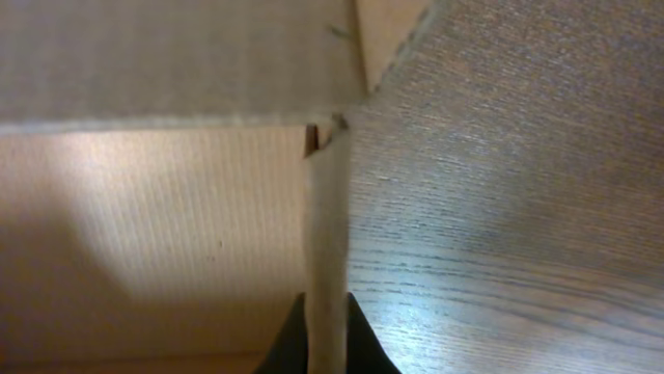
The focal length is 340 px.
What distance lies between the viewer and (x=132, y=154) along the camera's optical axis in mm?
129

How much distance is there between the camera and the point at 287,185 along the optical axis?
13.8cm

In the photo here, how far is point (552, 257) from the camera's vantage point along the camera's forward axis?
0.162 meters

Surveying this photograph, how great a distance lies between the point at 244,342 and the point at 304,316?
0.110 meters

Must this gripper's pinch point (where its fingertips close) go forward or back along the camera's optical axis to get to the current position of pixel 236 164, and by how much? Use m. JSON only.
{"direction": "forward", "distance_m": 0.038}

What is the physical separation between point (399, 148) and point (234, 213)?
0.241 feet

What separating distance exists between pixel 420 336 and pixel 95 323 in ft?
0.526

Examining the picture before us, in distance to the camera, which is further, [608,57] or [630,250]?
[630,250]

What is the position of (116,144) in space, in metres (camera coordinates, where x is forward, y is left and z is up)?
(0.128, 0.083, 0.016)

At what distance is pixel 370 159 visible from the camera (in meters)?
0.138

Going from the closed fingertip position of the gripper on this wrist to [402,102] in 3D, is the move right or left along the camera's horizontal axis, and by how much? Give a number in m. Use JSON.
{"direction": "right", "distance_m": 0.028}

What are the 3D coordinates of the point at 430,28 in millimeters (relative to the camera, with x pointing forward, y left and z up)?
(122, -35, 58)

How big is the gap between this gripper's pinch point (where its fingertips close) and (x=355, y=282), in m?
0.065

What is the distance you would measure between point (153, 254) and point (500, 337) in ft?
0.586

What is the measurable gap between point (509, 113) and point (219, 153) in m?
0.117

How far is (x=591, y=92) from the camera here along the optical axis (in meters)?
0.134

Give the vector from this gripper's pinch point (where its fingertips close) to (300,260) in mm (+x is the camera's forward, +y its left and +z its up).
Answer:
(56, 14, 1)

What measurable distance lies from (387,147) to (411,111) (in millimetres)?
17

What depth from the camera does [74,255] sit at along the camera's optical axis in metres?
0.145

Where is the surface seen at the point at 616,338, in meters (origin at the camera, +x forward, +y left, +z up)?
(0.184, -0.157, -0.083)

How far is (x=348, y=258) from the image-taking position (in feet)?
0.504

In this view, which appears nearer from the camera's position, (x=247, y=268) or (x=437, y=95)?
(x=437, y=95)

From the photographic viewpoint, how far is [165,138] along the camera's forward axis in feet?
0.419

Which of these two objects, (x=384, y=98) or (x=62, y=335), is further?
(x=62, y=335)

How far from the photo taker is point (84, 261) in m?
0.147
